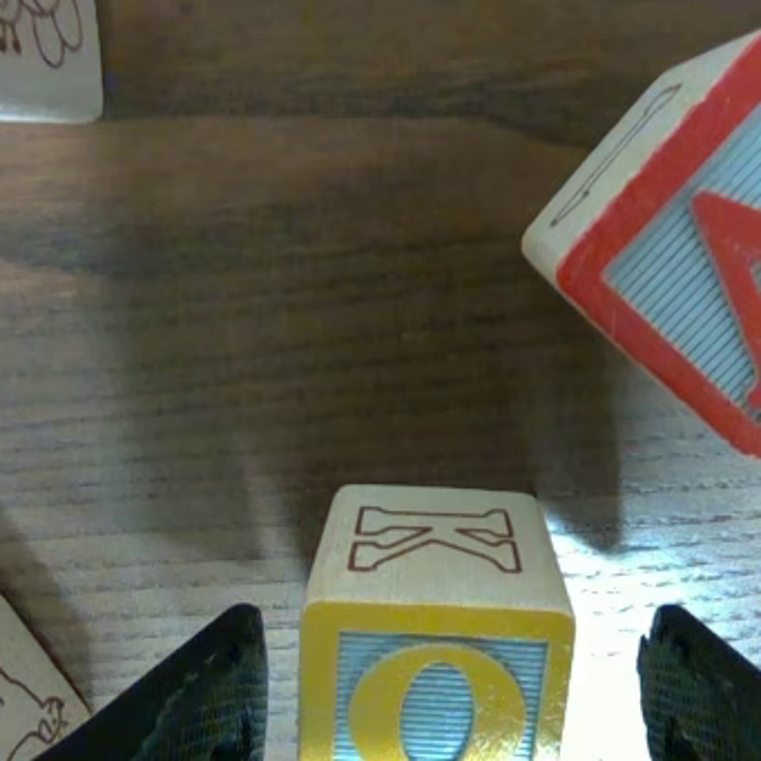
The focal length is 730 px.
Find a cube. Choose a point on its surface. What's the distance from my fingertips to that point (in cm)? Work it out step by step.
Where the fingertips would meet: at (441, 647), depth ≈ 9.5 cm
Cube: at (436, 621), depth ≈ 7.7 cm
Ahead = object depth - fingertip depth = 7.7 - 9.5 = -1.8 cm
Right of the fingertips ≈ 0.0 cm
Down from the fingertips ≈ -0.9 cm
Straight-line distance = sqrt(ahead^2 + right^2 + down^2) = sqrt((-1.8)^2 + 0.0^2 + (-0.9)^2) = 2.0 cm
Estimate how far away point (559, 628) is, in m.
0.078
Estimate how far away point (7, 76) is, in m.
0.069
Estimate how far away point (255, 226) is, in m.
0.094
